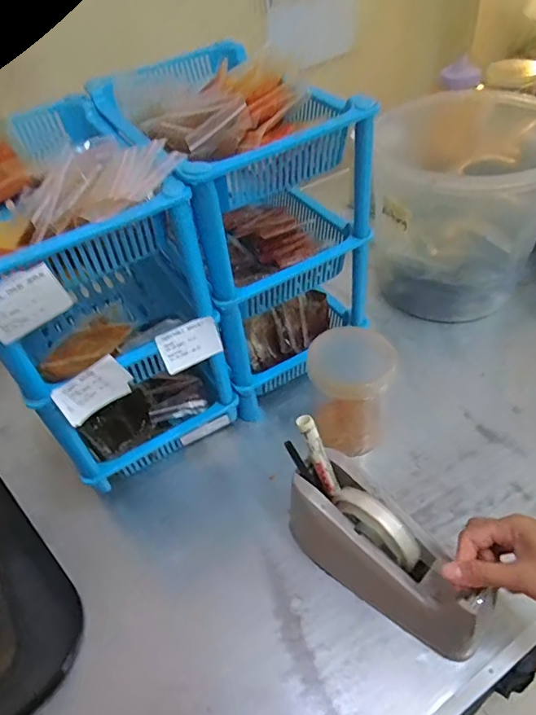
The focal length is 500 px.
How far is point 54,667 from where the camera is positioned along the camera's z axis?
478mm

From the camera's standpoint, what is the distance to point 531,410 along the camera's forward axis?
0.62 metres

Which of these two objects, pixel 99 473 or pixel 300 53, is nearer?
pixel 99 473

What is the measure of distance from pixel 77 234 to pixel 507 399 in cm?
53.3

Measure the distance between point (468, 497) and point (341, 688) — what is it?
23.1 centimetres

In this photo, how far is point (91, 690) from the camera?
46.2 centimetres

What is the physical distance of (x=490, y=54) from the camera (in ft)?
3.60

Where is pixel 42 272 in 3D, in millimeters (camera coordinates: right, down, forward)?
(-167, -63, 374)

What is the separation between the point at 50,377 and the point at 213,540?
24.3 centimetres

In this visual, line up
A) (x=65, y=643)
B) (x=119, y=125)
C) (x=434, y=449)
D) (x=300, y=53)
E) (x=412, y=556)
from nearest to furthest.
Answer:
(x=412, y=556) < (x=65, y=643) < (x=119, y=125) < (x=434, y=449) < (x=300, y=53)

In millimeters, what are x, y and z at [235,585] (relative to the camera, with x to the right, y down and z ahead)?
(-34, 231, 511)

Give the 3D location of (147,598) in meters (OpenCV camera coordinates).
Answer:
(-0.123, 0.247, 0.517)

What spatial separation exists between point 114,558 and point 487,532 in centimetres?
38.2

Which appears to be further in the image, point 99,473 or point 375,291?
point 375,291

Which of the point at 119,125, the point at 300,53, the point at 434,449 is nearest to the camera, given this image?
the point at 119,125

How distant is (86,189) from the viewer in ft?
1.39

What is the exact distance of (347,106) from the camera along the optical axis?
1.560 feet

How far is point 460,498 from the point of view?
0.55 metres

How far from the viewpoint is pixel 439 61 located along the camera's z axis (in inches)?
43.87

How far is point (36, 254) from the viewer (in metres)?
0.38

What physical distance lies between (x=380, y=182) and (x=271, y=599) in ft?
1.68

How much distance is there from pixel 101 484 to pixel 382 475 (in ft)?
1.06

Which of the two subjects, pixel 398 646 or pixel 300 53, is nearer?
pixel 398 646
